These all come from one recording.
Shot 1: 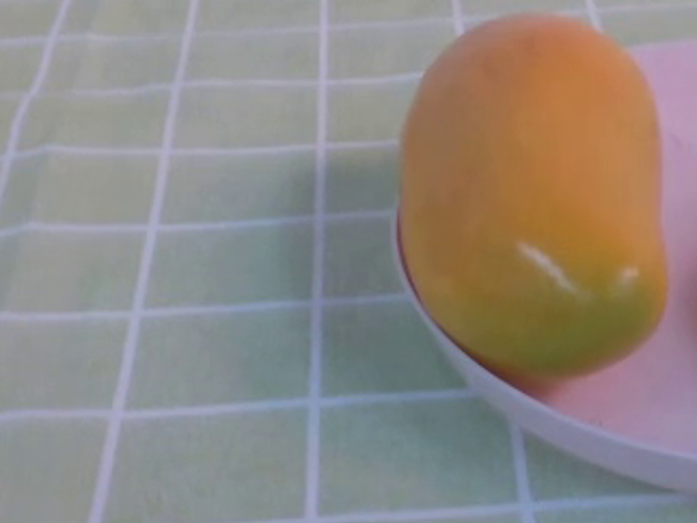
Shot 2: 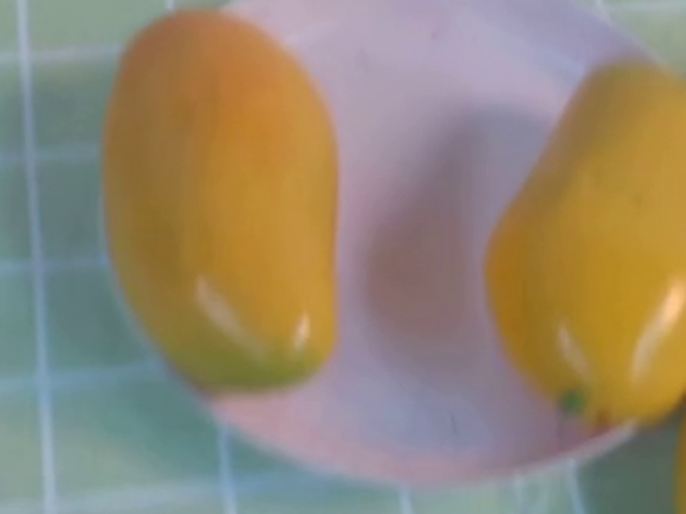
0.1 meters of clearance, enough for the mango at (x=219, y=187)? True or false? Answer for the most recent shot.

True

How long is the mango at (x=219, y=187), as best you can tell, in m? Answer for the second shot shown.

0.11

